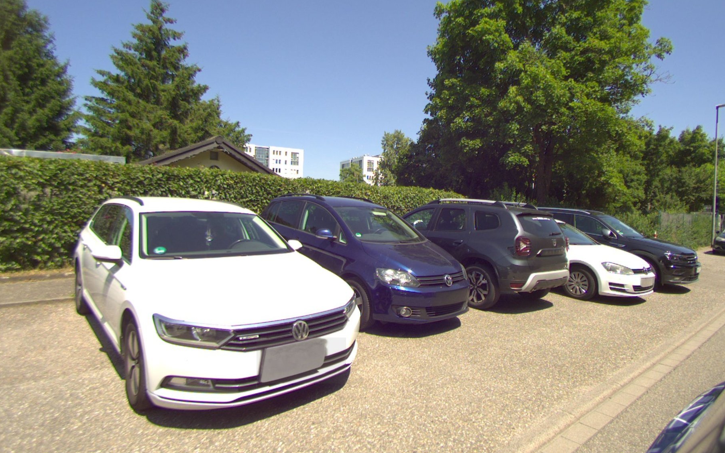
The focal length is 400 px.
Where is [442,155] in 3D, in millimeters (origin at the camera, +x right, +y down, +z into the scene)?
(3859, -3284, 18948)

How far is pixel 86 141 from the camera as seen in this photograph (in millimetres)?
18229

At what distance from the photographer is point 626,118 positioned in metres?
16.6

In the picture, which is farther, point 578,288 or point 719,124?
point 719,124

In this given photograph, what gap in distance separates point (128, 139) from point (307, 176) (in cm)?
1353

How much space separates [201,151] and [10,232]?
495 cm

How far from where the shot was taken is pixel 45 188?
265 inches

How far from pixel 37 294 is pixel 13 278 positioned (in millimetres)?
1237

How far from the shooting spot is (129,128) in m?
19.1

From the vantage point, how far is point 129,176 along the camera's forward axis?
7412 mm

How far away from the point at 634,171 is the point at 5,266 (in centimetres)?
5862

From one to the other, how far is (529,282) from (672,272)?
492cm

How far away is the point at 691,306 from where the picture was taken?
726 centimetres

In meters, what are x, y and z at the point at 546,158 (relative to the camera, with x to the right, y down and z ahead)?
(8.70, -3.08, 18.72)

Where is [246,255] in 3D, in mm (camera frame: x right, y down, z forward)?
(-1051, 254, 3643)

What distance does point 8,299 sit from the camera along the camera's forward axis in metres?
5.22

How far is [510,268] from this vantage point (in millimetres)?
5779

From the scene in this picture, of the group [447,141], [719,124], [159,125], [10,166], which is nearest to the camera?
[10,166]

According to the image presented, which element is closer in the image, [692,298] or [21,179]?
[21,179]

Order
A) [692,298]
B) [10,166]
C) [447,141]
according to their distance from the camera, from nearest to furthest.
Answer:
[10,166], [692,298], [447,141]

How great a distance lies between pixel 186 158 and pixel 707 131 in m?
66.1

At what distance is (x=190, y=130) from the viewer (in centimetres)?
2001

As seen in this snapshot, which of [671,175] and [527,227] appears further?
[671,175]
